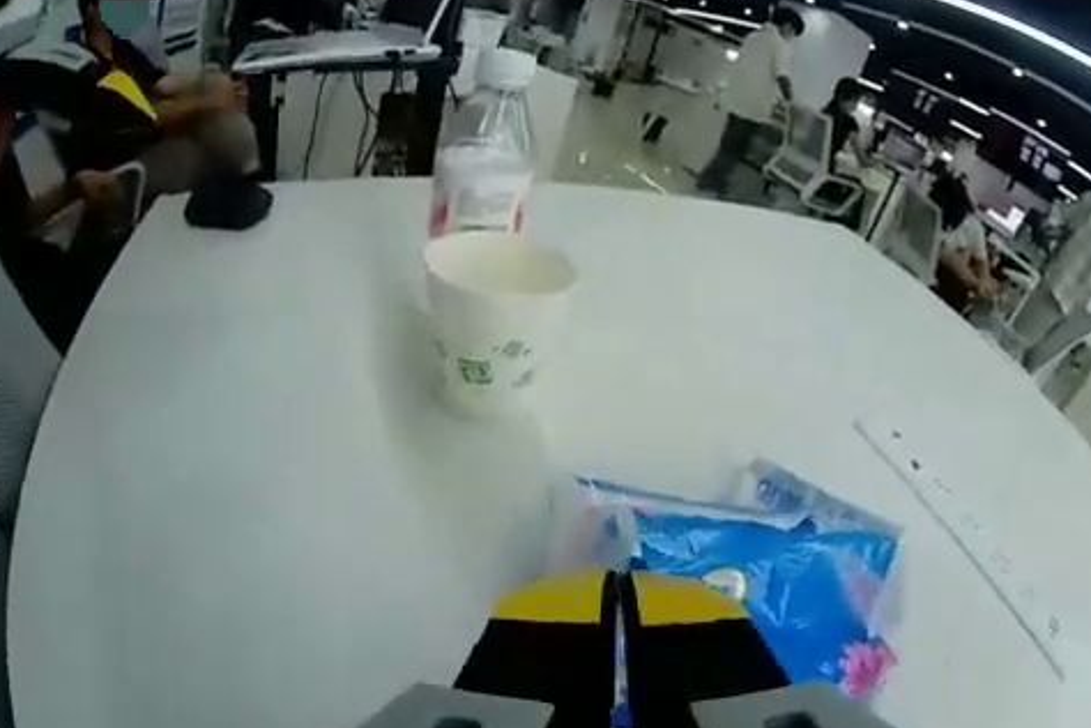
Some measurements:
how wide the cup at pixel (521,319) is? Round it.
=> 0.06 meters
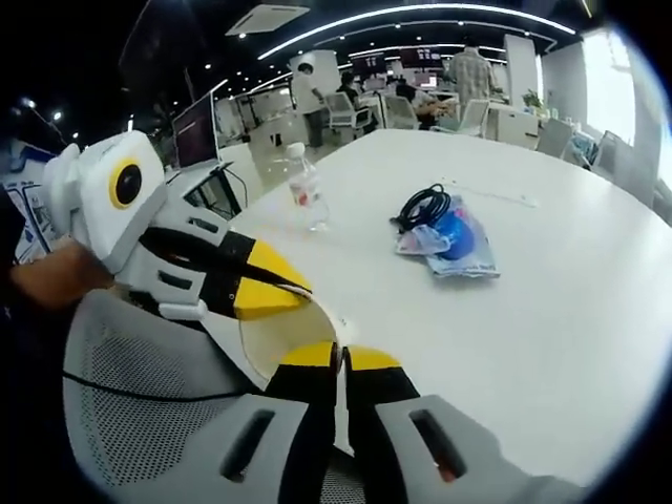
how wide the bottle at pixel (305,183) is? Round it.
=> 0.05 meters
